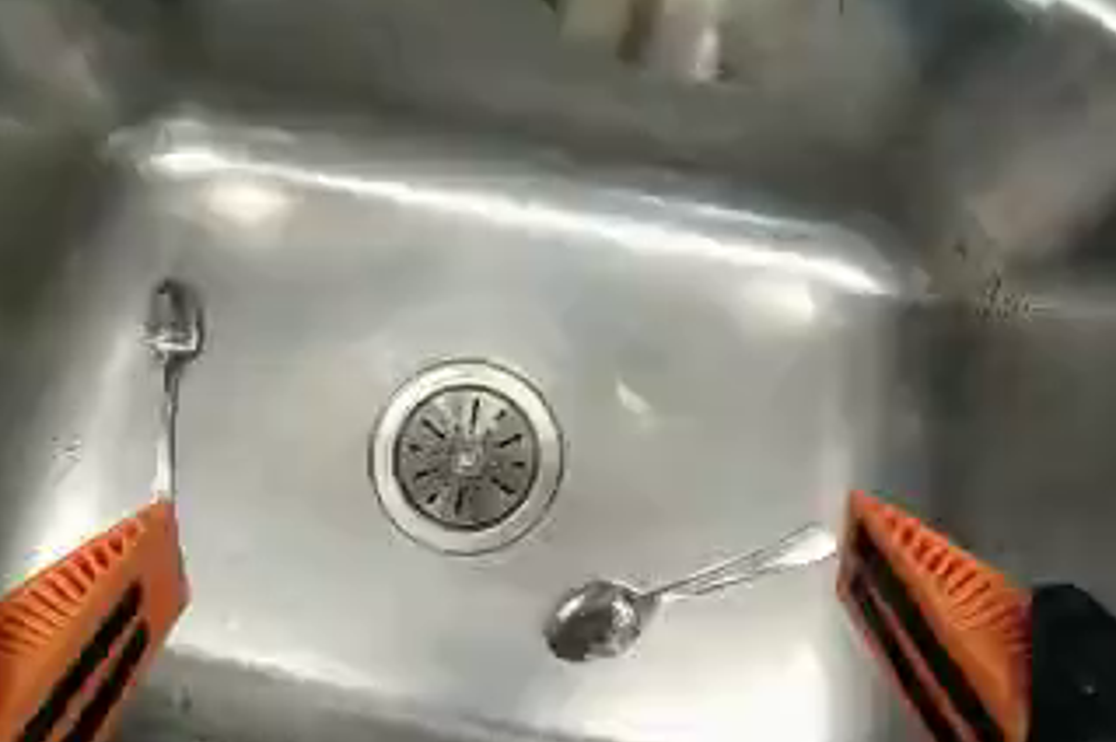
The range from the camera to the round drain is twenty inches.
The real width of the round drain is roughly four inches.
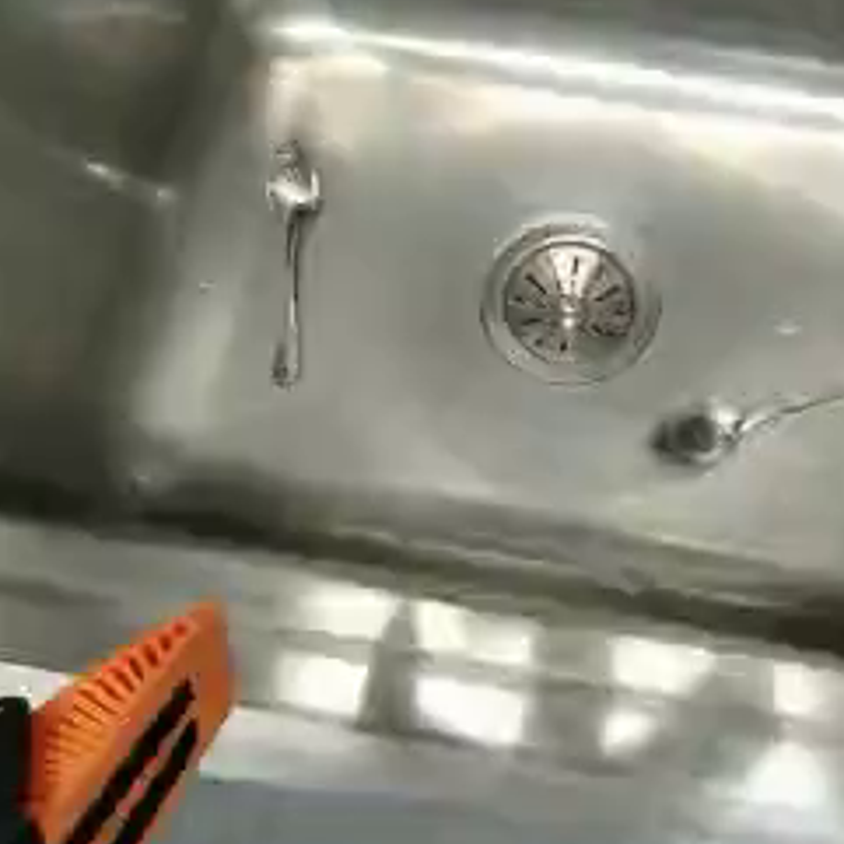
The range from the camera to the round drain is twenty inches.
